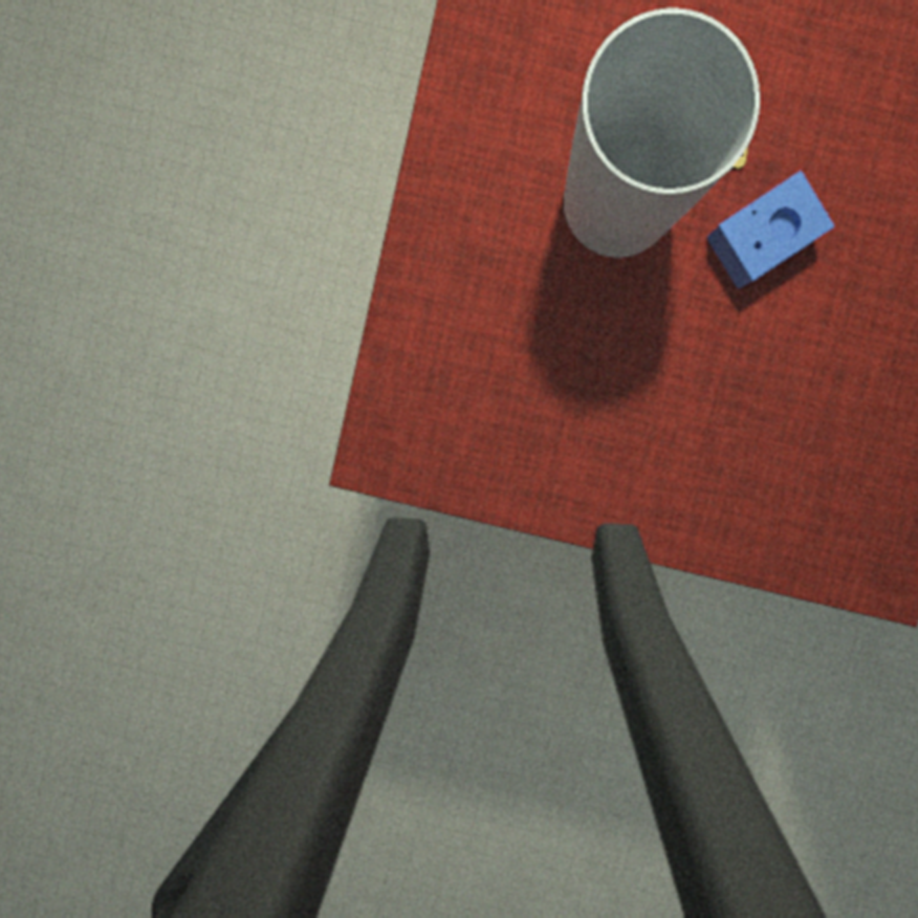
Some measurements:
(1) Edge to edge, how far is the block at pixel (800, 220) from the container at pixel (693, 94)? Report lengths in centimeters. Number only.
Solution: 3.4
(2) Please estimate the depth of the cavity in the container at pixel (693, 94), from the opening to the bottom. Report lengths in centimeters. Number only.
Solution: 13.6
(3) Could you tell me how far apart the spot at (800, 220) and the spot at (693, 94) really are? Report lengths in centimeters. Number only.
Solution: 14.4
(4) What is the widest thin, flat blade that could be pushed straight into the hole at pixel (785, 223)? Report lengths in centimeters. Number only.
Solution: 2.7
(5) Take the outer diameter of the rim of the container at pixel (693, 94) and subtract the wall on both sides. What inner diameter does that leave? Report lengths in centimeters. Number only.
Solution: 10.4
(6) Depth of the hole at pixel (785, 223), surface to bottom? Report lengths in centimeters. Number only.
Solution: 0.9
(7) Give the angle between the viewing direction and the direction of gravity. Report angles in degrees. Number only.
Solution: 6
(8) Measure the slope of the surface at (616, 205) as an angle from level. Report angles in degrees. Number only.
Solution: 88
